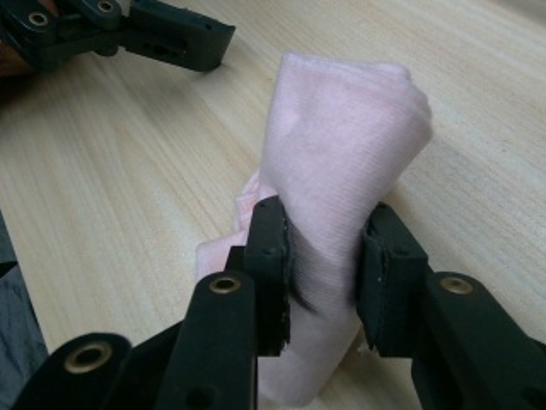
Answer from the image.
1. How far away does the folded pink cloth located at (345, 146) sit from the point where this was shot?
8.0 centimeters
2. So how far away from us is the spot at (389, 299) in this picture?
7.0 centimeters
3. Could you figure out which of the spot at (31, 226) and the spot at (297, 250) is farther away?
The spot at (31, 226)
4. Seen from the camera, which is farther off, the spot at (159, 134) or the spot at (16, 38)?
The spot at (159, 134)
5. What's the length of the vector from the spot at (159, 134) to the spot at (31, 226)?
7.0 centimeters
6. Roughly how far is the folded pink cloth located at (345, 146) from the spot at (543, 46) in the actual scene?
9.7 centimeters
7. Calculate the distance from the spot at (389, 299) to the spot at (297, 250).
2.4 centimeters
